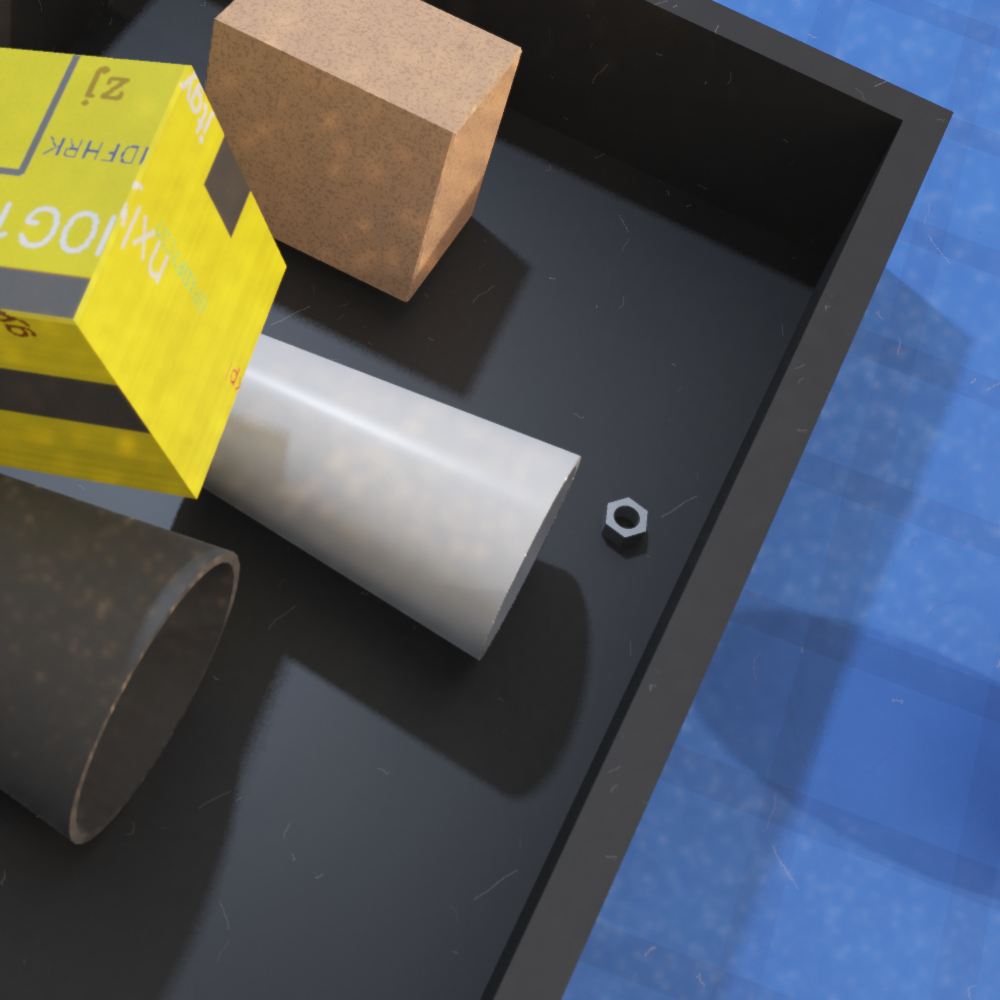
The nut at column 628, row 512 — depth? [millimetres]
Answer: roughly 535 millimetres
How much distance separates the camera from the box at column 360, row 126? [millimetres]
Answer: roughly 514 millimetres
For the log: distance between the cup at column 391, row 488 and the box at column 360, row 126? [millimetres]
Answer: roughly 123 millimetres
Is the spot at pixel column 700, row 154 or the cup at column 391, row 488 the nearer one?
Answer: the cup at column 391, row 488
Out of the spot at pixel column 535, row 186 and the spot at pixel column 195, row 636, which is closer in?
Answer: the spot at pixel column 195, row 636
Tell me if the spot at pixel column 243, row 59 is beyond 1100 millimetres from the camera. True or false?
Answer: false
